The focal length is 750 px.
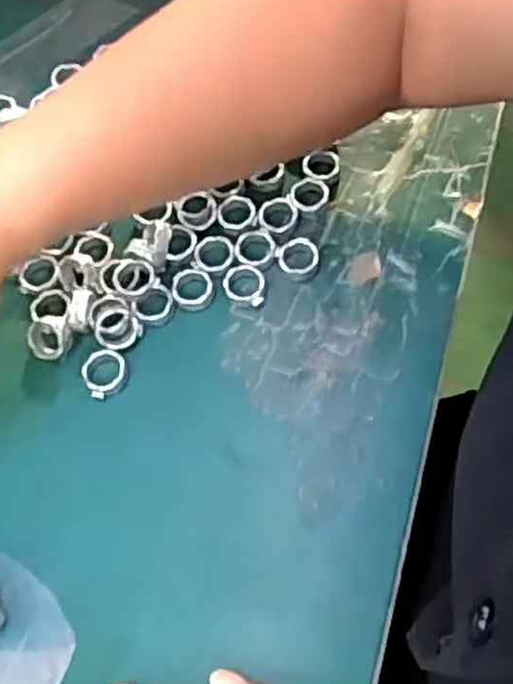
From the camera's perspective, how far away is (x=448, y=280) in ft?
1.199

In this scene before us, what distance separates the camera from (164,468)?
0.340 metres

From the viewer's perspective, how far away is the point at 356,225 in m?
0.381

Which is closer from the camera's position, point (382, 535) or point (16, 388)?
point (382, 535)

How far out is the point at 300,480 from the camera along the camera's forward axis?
33.2 centimetres

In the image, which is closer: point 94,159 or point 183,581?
point 94,159

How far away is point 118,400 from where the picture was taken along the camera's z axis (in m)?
0.353

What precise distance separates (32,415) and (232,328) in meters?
0.099

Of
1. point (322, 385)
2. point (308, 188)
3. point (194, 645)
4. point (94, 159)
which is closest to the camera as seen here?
point (94, 159)

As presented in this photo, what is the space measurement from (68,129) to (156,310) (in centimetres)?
11.0

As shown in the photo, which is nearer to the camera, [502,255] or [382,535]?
[382,535]

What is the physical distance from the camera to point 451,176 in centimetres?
38.9

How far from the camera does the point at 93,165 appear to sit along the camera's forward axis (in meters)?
0.279

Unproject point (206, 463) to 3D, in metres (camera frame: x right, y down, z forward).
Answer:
(-0.021, 0.051, 0.340)

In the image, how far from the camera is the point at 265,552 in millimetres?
321

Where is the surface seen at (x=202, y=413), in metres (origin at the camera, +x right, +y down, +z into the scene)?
(-0.024, 0.031, 0.349)

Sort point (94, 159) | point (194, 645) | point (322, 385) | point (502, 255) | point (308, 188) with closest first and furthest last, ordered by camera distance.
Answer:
1. point (94, 159)
2. point (194, 645)
3. point (322, 385)
4. point (308, 188)
5. point (502, 255)

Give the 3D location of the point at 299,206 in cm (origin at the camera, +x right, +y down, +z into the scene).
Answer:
(2.3, -7.2, 38.1)

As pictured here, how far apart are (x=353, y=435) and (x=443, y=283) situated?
90 millimetres

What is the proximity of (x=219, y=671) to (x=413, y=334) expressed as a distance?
6.44 inches

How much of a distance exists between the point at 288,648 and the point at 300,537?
0.136 ft

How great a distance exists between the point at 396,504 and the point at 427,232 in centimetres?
13.9

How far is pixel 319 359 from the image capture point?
354 mm
